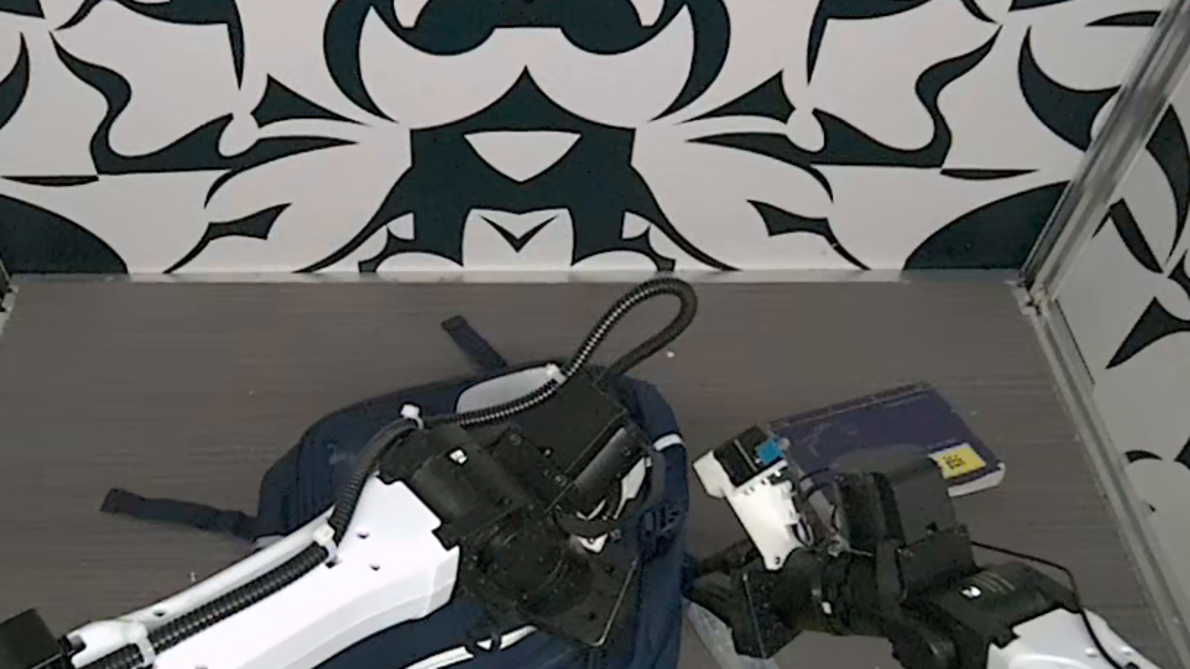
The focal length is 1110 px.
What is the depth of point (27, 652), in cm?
45.9
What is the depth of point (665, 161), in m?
1.177
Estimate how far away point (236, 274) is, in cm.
127.6
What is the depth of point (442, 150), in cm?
115.9
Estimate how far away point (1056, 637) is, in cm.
58.5
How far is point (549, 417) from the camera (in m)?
0.640
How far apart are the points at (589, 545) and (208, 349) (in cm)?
62.9
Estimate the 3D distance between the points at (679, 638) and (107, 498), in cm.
56.0
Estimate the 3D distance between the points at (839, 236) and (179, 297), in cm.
75.5
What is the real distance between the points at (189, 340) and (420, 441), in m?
0.694
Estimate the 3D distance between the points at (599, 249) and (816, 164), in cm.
24.9
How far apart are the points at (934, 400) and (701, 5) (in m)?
0.459
